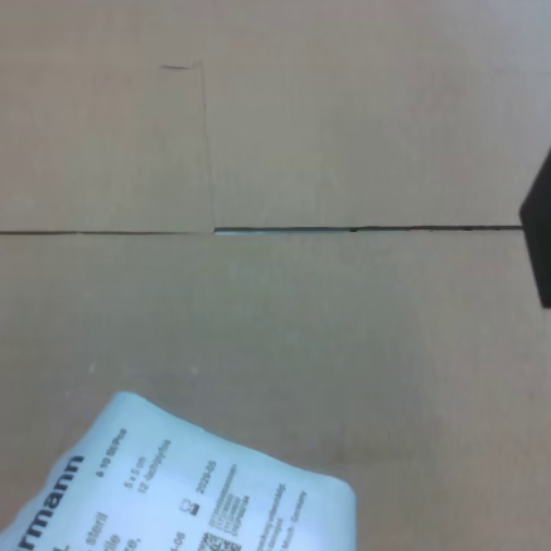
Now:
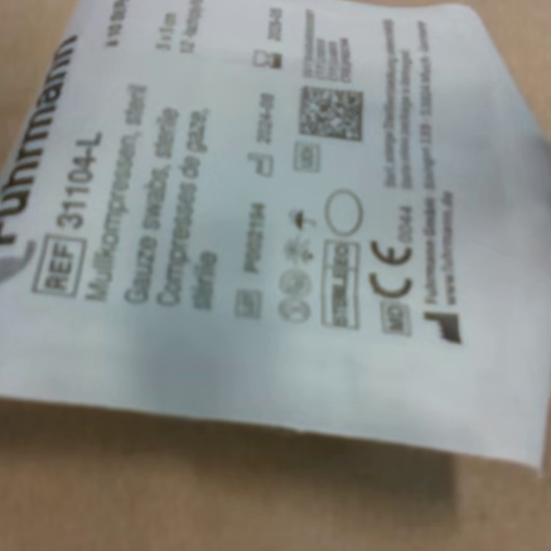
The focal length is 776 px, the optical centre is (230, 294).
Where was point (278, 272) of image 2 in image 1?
out of view
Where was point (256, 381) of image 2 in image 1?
out of view
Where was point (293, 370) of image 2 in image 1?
out of view
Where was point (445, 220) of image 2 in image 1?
out of view
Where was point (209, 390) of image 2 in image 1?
out of view
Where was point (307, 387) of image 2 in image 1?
out of view
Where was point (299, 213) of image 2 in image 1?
out of view
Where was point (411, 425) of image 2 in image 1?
out of view
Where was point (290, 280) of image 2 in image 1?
out of view
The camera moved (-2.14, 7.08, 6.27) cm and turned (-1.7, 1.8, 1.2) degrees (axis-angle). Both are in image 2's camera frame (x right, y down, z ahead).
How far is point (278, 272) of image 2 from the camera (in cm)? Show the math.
Same point in image 1: out of view, so can't triangulate
Depth by eye ≈ 9.2 cm
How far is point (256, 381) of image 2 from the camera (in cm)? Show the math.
Same point in image 1: out of view, so can't triangulate
Depth by eye ≈ 8.7 cm
